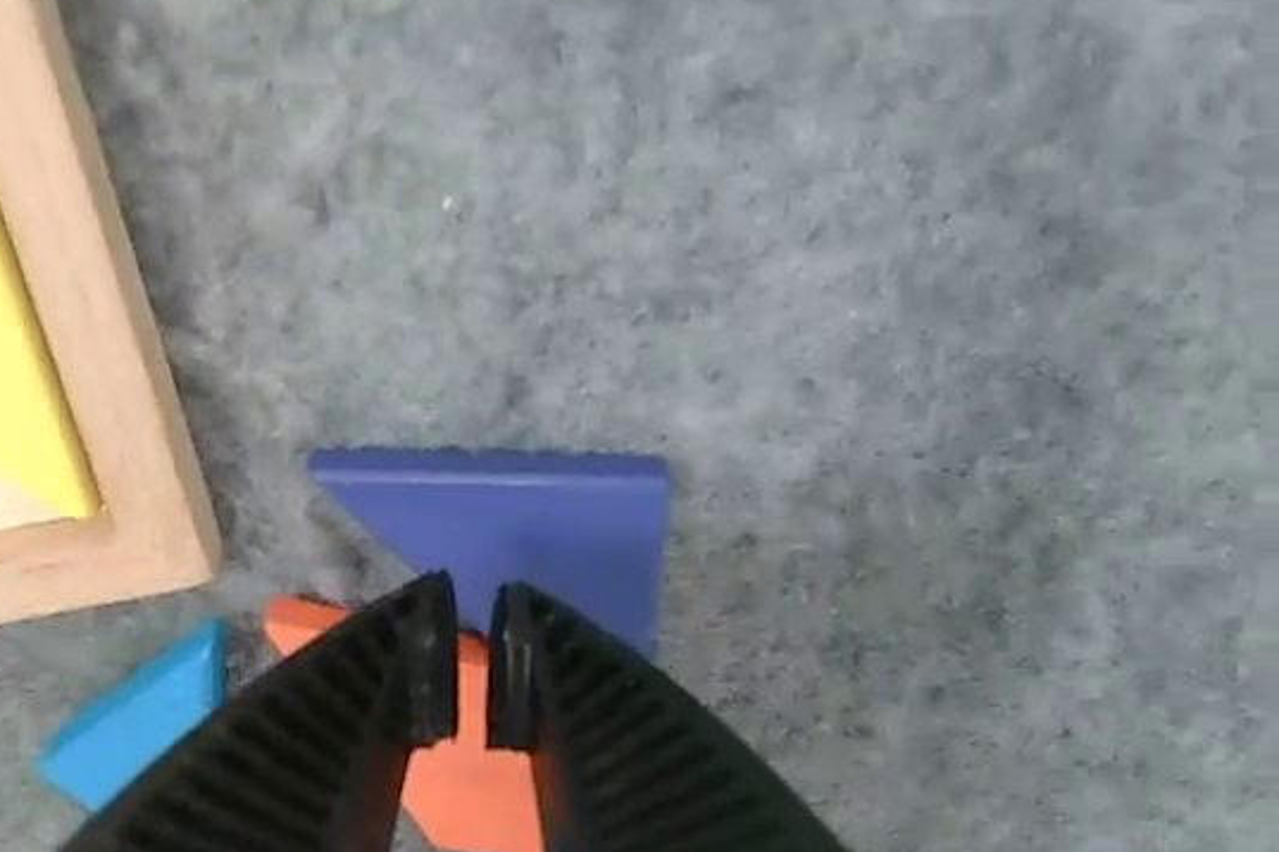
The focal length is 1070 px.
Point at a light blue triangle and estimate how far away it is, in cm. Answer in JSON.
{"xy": [134, 708], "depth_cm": 14.7}
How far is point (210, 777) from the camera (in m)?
0.091
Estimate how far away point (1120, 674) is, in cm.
17.6
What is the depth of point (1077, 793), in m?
0.186
